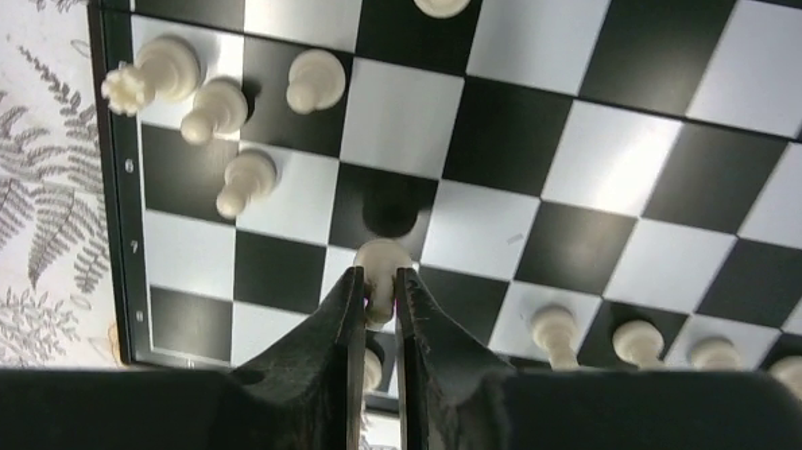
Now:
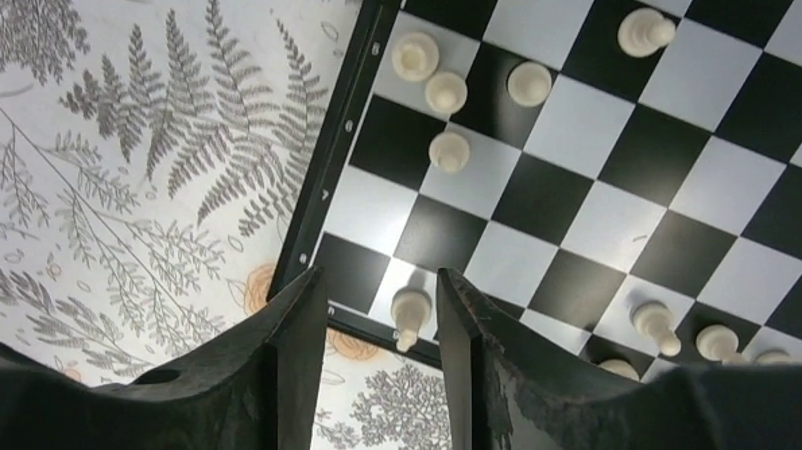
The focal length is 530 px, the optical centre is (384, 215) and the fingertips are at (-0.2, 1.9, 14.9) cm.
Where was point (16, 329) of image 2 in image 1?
out of view
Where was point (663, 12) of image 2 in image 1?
out of view
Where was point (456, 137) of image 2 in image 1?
[255, 157]
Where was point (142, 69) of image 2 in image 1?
out of view
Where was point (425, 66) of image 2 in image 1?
[179, 81]
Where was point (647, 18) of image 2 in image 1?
out of view
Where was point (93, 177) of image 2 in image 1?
out of view
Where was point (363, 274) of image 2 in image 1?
[209, 322]
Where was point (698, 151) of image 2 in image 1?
[562, 122]
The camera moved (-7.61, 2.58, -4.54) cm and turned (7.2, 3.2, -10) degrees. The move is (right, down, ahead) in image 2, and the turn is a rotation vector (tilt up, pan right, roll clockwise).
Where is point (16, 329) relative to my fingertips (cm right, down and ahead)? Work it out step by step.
Match in image 1: out of view, so can't triangulate
Depth by eye ~ 28.7 cm
Right of the camera ~ -20.2 cm
Down from the camera ~ 6.2 cm
From the fingertips = (right, down, depth) - fingertips = (-20.2, 6.2, 28.7) - (-0.2, 1.9, 14.9) = (-20.0, 4.3, 13.8) cm
Between the fingers? no
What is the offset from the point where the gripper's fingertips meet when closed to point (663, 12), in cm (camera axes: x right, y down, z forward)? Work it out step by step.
Match in image 1: out of view, so can't triangulate
Depth by eye ~ 18.6 cm
Right of the camera ~ 10.0 cm
Down from the camera ~ -7.2 cm
From the fingertips = (right, down, depth) - fingertips = (10.0, -7.2, 18.6) - (-0.2, 1.9, 14.9) = (10.2, -9.1, 3.7) cm
Between the fingers? no
